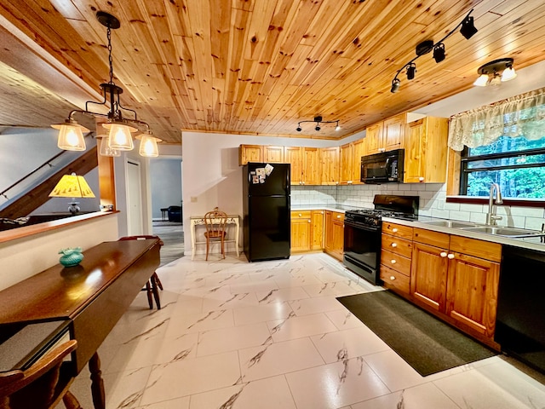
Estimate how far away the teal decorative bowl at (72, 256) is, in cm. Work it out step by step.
Endpoints: (59, 257), (83, 257)
Actual span ≈ 18.5 cm
Span in the image = 83 - 59 = 24 px
Focal length ≈ 230 px
Depth = focal length × actual span / span in the image = 230 × 18.5 / 24 = 177.3 cm
